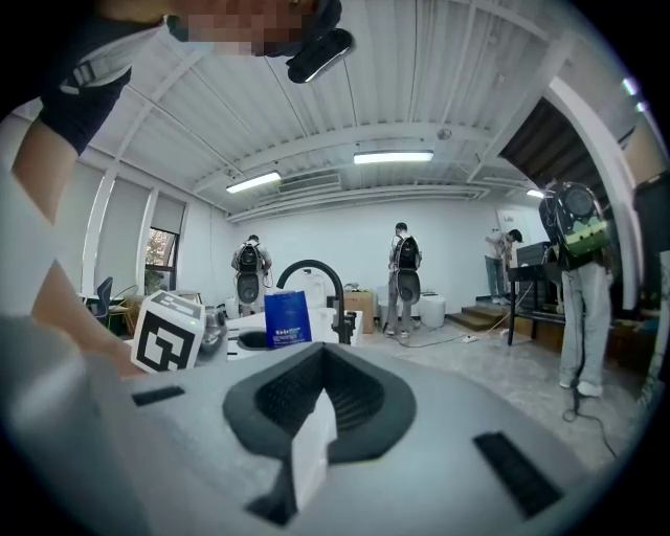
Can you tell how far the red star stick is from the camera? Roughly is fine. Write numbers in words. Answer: not in frame
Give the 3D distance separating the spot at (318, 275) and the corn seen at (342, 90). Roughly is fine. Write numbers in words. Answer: corn not found
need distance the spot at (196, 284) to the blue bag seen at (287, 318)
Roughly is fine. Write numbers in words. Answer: three hundred eighty-nine centimetres
